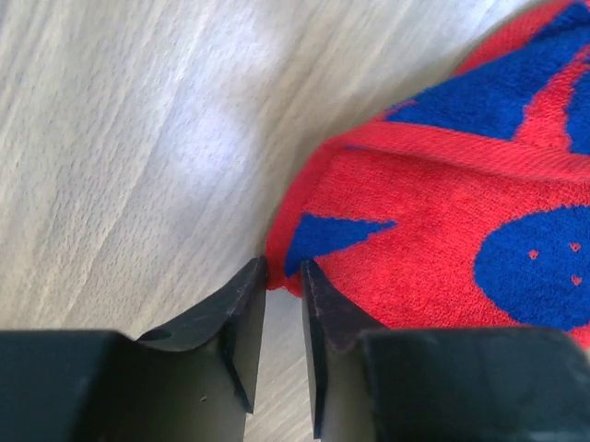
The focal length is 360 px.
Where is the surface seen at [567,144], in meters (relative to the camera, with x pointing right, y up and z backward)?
(0.073, 0.022, -0.096)

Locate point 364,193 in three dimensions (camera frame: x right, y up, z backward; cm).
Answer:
(2.4, 1.2, -12.9)

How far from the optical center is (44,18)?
0.364ft

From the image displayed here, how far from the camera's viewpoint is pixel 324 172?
0.127 metres

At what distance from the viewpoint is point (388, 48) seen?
0.112 m

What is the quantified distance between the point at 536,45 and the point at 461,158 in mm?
35

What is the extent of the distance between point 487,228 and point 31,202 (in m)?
0.176

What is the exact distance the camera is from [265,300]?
5.95 inches

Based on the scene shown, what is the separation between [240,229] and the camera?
0.145m

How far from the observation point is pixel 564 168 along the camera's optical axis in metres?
0.088

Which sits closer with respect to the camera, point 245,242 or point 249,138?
point 249,138

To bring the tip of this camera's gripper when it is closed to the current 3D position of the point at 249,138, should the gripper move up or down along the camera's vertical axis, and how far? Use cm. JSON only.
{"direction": "up", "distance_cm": 4.7}

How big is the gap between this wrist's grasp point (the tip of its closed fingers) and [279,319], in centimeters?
3.2

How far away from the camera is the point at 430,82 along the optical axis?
0.116 meters

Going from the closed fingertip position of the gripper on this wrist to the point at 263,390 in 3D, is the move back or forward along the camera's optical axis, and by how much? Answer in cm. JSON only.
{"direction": "forward", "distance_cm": 4.1}

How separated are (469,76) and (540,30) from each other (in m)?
0.024

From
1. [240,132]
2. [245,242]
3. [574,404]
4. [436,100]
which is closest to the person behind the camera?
[574,404]

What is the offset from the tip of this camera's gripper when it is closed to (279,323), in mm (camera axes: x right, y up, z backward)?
(-2, -29, -18)

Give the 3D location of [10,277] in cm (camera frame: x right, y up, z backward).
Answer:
(-12.9, -2.3, -16.0)

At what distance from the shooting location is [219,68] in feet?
0.382

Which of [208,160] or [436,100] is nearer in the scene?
[436,100]

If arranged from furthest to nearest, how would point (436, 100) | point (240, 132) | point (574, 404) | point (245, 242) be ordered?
point (245, 242)
point (240, 132)
point (436, 100)
point (574, 404)

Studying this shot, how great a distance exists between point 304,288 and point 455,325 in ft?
0.225

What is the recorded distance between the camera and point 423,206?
129 mm

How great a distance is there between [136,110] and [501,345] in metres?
0.128

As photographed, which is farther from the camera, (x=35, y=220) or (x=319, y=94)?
(x=35, y=220)

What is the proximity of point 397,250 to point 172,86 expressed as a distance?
9.9 centimetres
